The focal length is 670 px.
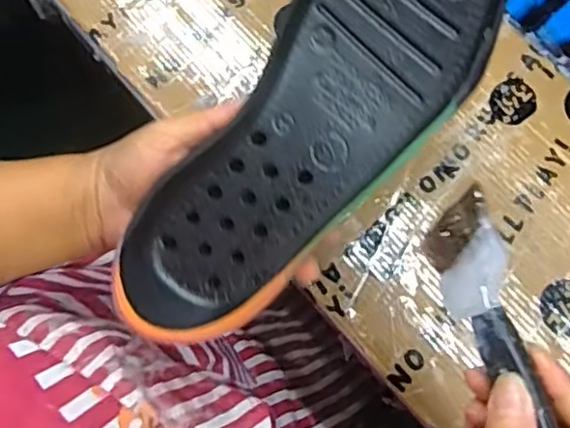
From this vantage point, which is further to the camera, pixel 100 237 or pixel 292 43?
pixel 100 237

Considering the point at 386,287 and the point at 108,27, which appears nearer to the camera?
the point at 386,287

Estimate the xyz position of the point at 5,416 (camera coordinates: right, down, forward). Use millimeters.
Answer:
(-101, 71, 263)

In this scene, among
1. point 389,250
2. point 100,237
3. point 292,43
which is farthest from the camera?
point 389,250

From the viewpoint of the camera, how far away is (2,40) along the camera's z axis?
1.13m

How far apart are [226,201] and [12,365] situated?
0.13 meters

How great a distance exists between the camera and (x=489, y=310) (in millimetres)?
289

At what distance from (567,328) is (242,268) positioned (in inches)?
8.13

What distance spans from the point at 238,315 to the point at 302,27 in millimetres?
153

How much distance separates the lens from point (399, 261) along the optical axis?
430 millimetres

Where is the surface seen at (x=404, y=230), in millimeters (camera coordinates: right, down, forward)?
(78, 9, 434)

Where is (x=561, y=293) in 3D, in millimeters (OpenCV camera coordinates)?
(174, 48, 422)

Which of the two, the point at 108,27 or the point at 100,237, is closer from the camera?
the point at 100,237

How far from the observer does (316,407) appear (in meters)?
0.60

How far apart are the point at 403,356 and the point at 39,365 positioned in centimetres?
21.4

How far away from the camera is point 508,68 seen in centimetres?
45.4

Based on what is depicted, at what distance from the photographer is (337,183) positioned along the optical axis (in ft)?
1.17

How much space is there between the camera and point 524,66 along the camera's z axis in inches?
17.89

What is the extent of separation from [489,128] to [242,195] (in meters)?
0.19

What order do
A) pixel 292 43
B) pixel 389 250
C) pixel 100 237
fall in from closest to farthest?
1. pixel 292 43
2. pixel 100 237
3. pixel 389 250

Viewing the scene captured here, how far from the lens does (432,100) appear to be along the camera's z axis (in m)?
0.35

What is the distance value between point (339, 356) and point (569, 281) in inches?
10.35

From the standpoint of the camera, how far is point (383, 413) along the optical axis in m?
0.67
